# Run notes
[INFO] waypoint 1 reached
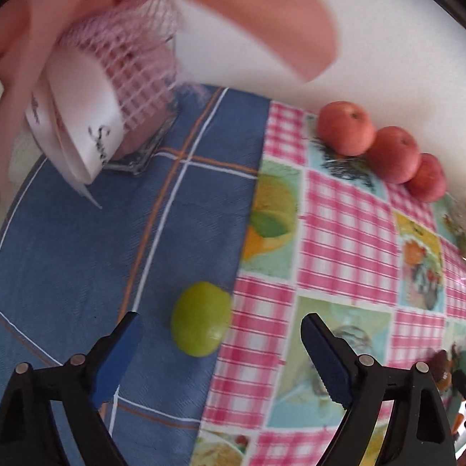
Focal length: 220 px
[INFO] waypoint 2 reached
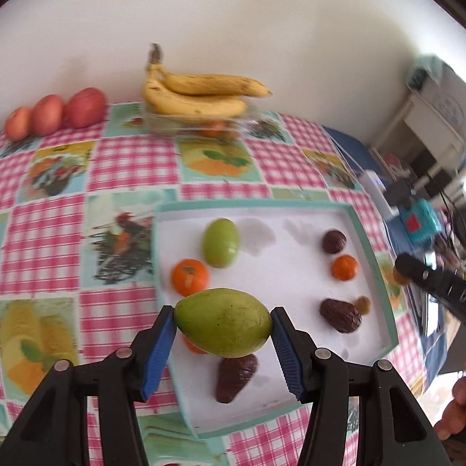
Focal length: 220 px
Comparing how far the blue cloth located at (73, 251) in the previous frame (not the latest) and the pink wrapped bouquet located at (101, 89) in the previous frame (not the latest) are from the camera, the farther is the blue cloth.
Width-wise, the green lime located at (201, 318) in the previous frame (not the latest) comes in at 3.6 cm.
